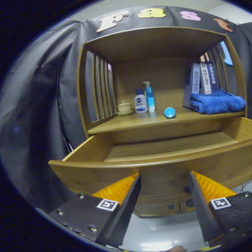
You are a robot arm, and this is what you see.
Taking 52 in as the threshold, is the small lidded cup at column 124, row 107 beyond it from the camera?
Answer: no
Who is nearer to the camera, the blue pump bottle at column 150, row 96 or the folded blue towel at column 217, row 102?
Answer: the folded blue towel
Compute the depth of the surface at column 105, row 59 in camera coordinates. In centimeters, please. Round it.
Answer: 53 cm
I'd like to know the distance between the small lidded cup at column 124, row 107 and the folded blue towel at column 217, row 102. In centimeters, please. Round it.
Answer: 44 cm
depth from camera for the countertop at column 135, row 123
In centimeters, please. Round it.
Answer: 34 cm
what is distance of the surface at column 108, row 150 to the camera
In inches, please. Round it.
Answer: 18 in
